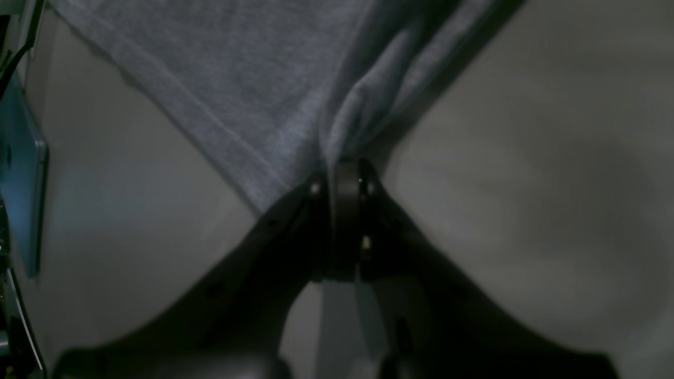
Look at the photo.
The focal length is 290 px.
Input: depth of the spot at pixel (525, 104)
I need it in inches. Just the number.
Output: 4.5
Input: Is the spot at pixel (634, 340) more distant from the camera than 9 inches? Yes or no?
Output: no
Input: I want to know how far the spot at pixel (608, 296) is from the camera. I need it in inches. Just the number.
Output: 3.9
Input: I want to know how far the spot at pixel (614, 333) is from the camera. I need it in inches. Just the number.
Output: 3.9
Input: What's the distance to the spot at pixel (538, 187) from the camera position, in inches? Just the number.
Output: 4.4
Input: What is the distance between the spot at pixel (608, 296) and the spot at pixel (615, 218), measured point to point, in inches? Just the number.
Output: 1.1
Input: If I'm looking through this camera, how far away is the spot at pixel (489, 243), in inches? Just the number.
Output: 4.6
